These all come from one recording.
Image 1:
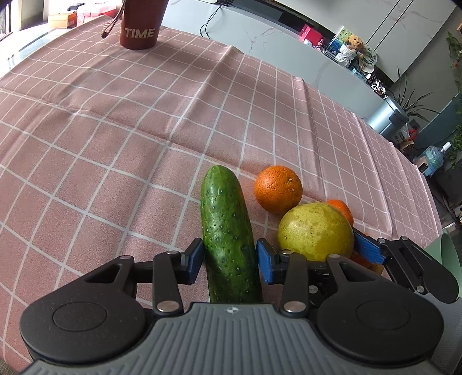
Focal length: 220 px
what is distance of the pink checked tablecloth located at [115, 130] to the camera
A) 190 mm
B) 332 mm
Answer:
A
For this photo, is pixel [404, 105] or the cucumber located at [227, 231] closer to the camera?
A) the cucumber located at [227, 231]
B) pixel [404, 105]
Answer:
A
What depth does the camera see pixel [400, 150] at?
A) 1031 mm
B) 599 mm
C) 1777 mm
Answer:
C
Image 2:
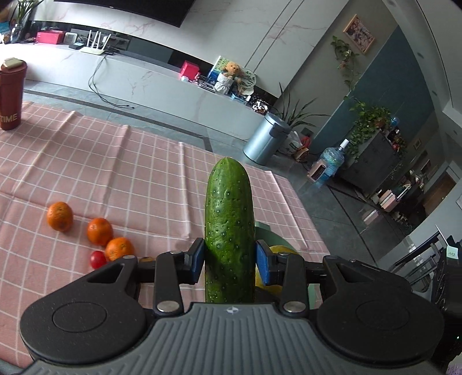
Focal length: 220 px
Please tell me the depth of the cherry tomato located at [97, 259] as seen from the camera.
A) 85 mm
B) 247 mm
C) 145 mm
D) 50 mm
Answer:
B
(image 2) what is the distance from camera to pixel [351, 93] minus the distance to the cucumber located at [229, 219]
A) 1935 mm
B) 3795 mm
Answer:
A
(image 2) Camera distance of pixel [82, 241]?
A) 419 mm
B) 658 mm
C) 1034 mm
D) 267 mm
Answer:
D
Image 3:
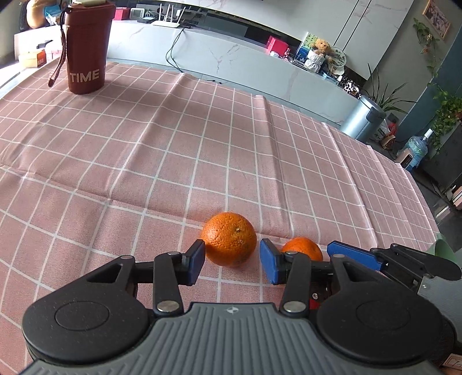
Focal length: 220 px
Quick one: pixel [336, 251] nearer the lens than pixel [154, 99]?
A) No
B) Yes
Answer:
B
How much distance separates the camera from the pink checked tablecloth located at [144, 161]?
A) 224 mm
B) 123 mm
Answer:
A
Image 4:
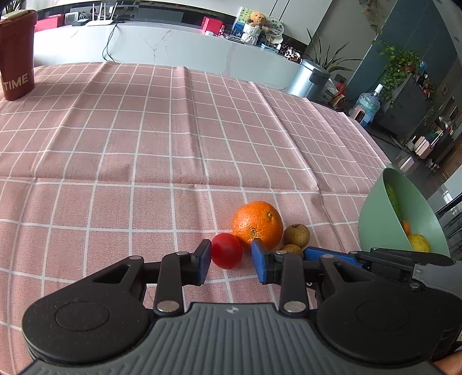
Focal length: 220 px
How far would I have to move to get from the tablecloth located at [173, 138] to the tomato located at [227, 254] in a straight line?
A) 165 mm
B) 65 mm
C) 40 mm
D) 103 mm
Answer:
A
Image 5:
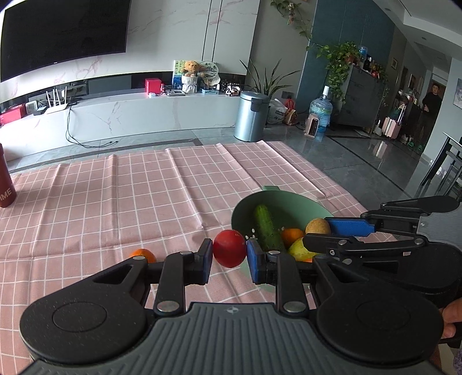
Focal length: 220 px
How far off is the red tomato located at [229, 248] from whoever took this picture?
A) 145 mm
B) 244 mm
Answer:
A
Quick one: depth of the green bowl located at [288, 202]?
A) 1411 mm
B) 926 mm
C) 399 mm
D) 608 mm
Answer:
C
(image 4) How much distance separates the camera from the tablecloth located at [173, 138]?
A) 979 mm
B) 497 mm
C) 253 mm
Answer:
C
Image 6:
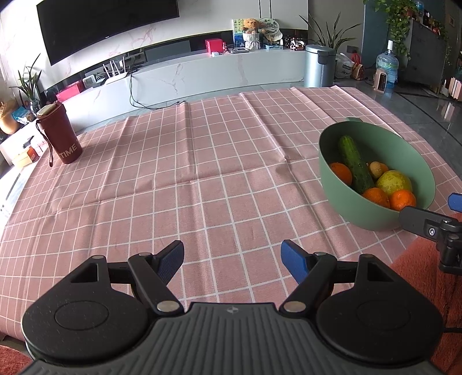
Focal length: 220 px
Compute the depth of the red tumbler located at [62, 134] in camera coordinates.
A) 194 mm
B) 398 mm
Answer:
B
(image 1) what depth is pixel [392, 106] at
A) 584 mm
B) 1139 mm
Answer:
B
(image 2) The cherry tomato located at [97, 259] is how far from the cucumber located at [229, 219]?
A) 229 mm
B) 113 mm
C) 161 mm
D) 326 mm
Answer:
A
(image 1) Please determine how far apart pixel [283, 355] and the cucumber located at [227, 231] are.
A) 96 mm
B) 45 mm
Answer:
A
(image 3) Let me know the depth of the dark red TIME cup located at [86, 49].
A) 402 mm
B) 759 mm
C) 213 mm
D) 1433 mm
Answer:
C
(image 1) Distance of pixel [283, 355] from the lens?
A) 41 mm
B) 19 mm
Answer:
A
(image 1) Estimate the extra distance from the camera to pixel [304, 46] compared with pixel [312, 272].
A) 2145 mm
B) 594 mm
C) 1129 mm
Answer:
C
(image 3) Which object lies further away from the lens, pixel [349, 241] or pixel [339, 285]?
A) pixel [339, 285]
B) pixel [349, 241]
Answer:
B
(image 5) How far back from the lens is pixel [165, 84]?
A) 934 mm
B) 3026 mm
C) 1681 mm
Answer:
C
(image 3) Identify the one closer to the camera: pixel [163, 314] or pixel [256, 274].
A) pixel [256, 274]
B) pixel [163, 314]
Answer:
B
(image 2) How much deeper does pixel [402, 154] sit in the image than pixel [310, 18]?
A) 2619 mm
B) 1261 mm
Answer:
B
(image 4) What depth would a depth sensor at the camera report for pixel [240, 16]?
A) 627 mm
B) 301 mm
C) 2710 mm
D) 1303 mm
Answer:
D
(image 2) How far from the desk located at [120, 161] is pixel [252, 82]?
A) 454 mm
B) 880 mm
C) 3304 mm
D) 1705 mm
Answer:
D
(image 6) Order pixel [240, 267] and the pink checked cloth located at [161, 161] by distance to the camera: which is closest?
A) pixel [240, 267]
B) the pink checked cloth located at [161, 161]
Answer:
A
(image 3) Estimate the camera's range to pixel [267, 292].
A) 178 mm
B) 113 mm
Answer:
A
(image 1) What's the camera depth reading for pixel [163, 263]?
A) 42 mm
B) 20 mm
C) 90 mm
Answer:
C
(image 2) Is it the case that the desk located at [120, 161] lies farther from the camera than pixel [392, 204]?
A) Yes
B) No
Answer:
B
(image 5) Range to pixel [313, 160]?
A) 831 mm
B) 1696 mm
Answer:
B
